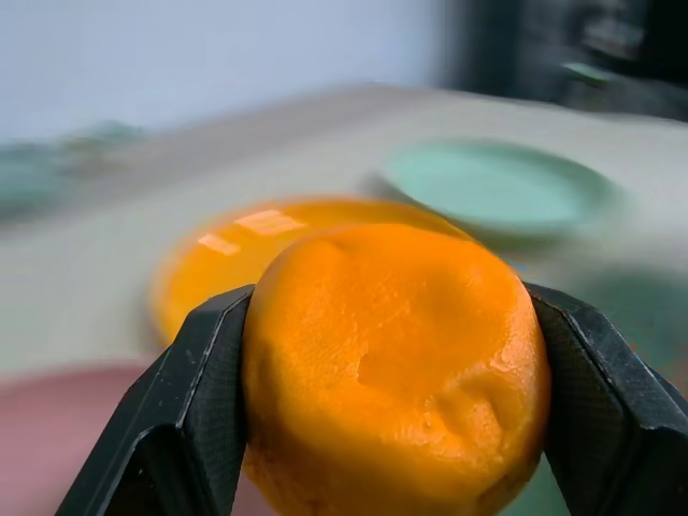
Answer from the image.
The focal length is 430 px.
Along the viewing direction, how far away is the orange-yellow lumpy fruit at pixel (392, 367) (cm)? approx. 6.8 cm
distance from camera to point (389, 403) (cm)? approx. 6.4 cm
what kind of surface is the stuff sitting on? a light-colored tabletop
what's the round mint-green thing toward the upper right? a plate or shallow dish
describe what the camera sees A black gripper holds a bumpy orange fruit above a light-colored table with blurry orange, mint-green and pink dishes behind it.
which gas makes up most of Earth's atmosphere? nitrogen
